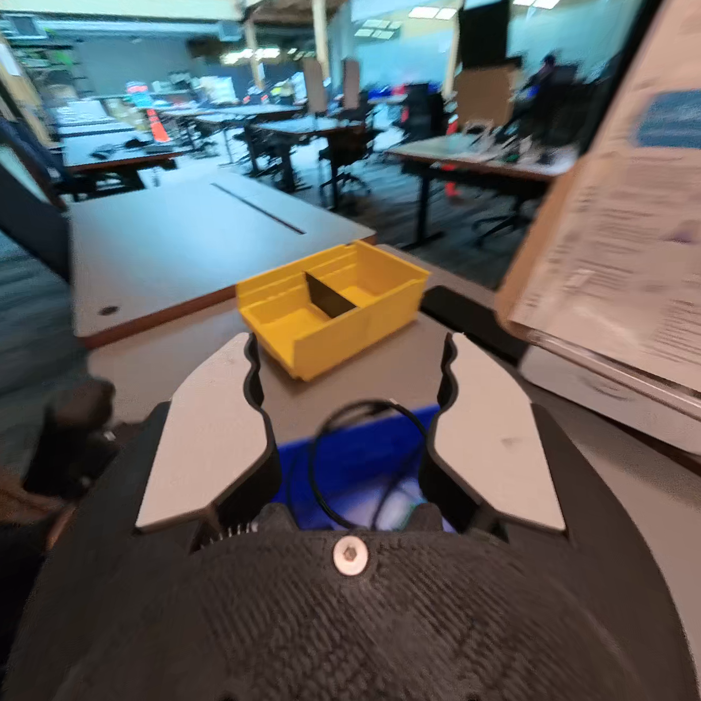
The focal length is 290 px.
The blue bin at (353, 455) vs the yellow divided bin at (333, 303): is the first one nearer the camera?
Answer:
Yes.
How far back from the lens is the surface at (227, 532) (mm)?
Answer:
65 mm.
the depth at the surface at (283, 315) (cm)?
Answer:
61.6 cm.
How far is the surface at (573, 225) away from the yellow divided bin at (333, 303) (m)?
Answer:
0.373 m.
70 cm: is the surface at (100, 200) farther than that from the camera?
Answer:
Yes.
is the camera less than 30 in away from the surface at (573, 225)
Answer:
Yes.
